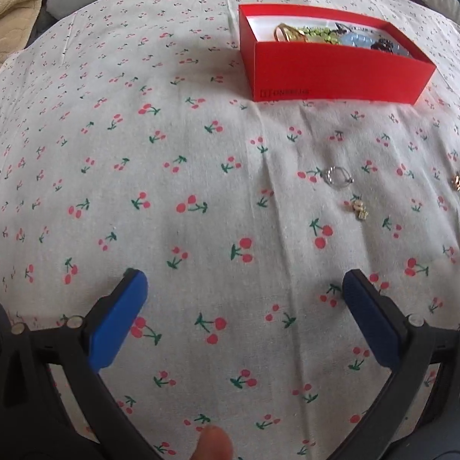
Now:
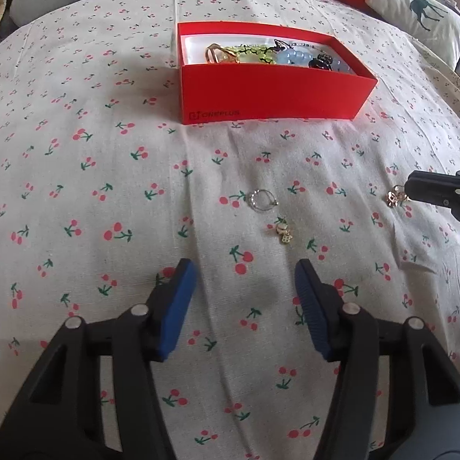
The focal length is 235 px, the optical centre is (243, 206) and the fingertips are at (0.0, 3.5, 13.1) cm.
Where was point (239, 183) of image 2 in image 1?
[314, 160]
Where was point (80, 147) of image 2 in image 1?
[147, 121]
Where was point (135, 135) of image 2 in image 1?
[207, 110]
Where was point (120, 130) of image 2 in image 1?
[190, 105]
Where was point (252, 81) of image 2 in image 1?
[321, 61]
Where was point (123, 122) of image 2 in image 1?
[192, 98]
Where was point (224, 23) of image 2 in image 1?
[285, 6]
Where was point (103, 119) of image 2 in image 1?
[170, 95]
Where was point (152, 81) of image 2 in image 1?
[217, 61]
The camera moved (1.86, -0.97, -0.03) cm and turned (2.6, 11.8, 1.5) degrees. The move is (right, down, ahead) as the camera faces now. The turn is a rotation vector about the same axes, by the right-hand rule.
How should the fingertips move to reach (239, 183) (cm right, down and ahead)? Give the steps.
Same point in image 1: (314, 160)
Lens distortion: too large to triangulate
Depth: about 15.6 cm
Right of the camera = (x - centre x) * depth / focal length = (239 - 243) * 15.6 / 235 = -0.3 cm
Down from the camera = (y - centre y) * depth / focal length = (183 - 206) * 15.6 / 235 = -1.5 cm
Offset = (right, down, depth) - fingertips = (-0.3, -1.5, 15.6) - (0.0, 3.5, 13.1) = (-0.3, -5.0, 2.5) cm
Is that point where the fingertips would close? no
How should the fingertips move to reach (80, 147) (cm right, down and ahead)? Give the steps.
Same point in image 1: (147, 121)
Lens distortion: too large to triangulate
Depth: about 14.1 cm
Right of the camera: about -12.2 cm
Down from the camera: about -4.4 cm
Offset = (right, down, depth) - fingertips = (-12.2, -4.4, 14.1) - (0.0, 3.5, 13.1) = (-12.2, -7.9, 1.0) cm
Is that point where the fingertips would close? no
